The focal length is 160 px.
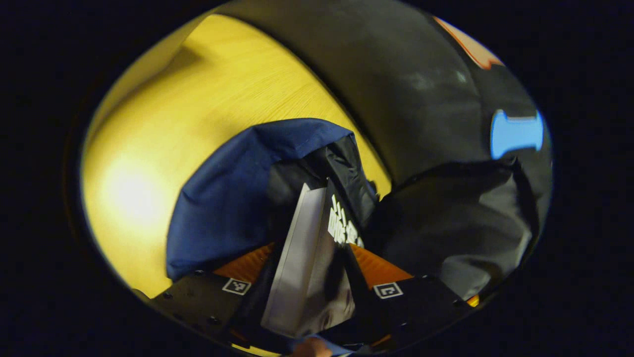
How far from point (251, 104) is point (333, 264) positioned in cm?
21.6

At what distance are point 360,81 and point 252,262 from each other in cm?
34.0

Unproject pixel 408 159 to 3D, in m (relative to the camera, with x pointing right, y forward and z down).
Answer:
(0.243, 0.364, -0.066)

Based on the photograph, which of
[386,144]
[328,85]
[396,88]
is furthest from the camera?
[386,144]

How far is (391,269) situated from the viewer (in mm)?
86

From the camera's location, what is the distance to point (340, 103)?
31.3cm

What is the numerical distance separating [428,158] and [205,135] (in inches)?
17.48

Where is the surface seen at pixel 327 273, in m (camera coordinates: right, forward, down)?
(0.008, 0.097, 0.075)

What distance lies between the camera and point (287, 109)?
20.8cm

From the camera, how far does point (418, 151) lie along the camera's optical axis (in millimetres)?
324

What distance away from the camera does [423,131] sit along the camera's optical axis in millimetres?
268

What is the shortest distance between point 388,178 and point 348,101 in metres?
0.298

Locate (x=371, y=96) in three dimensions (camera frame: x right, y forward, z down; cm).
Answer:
(10.8, 25.9, -19.2)

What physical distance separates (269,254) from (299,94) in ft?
0.861

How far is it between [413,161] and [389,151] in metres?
0.075

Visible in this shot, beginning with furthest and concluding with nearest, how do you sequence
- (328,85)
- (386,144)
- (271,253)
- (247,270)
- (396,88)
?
1. (386,144)
2. (328,85)
3. (396,88)
4. (271,253)
5. (247,270)

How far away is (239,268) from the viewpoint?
82 mm

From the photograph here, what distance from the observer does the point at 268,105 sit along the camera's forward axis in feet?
0.610

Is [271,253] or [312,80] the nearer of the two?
[271,253]

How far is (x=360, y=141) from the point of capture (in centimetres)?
35.7

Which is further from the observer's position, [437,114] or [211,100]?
[437,114]

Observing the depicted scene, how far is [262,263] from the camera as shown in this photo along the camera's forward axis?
9.5cm
